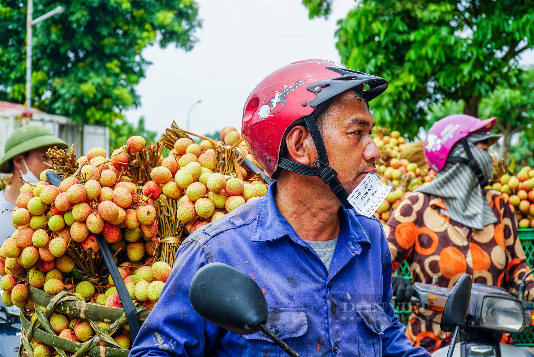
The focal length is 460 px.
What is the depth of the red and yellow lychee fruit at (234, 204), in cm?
235.0
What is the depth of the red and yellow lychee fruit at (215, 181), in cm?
236.9
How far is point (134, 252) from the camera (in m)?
2.369
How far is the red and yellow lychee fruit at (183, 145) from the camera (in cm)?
276.4
